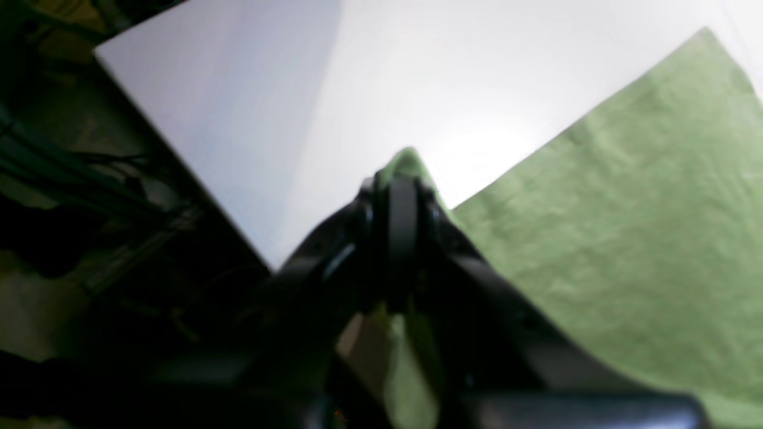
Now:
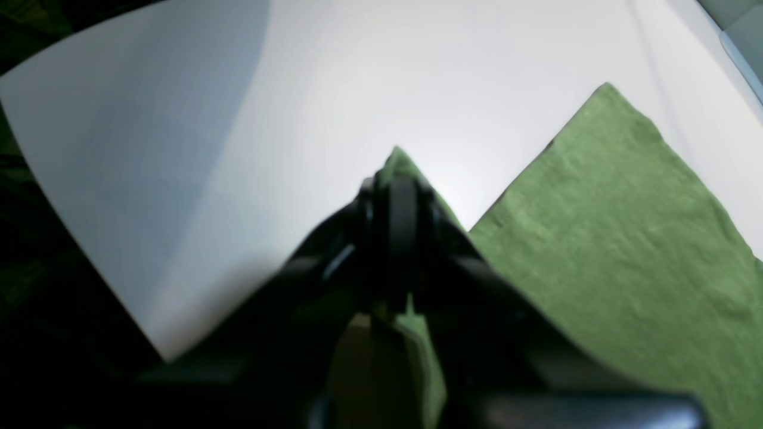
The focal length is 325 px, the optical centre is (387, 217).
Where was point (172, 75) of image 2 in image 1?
[263, 38]
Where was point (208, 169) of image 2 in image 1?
[306, 122]
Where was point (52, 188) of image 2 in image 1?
[178, 146]
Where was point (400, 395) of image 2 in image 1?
hidden
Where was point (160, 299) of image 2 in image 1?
[280, 238]
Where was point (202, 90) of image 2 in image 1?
[291, 50]
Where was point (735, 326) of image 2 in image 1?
out of view
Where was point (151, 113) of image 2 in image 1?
[250, 75]
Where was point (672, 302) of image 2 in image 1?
out of view
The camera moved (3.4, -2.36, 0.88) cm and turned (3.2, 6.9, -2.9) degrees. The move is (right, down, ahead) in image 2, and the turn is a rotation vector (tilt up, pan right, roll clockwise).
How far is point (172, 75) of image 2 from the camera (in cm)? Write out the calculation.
Same point in image 1: (263, 38)
Lens distortion: small
Corrected for the turn = (263, 38) rotated by (-3.2, -6.9, 2.9) degrees = (230, 45)
Disparity in x = 230 − 172 = 58 px
Pixels from centre = 230 − 387 = -157 px
Depth = (focal length × move right − pixels from centre × move ahead) ÷ disparity = (325 × 3.4 − (-157) × 0.88) ÷ 58 = (1105 − (-138.16)) ÷ 58 = 1243.16 ÷ 58 = 21.4 cm
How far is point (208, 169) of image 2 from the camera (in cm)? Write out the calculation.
Same point in image 1: (306, 122)
Lens distortion: small
Corrected for the turn = (306, 122) rotated by (-3.2, -6.9, 2.9) degrees = (269, 133)
Disparity in x = 269 − 208 = 61 px
Pixels from centre = 269 − 387 = -118 px
Depth = (focal length × move right − pixels from centre × move ahead) ÷ disparity = (325 × 3.4 − (-118) × 0.88) ÷ 61 = (1105 − (-103.84)) ÷ 61 = 1208.84 ÷ 61 = 19.8 cm
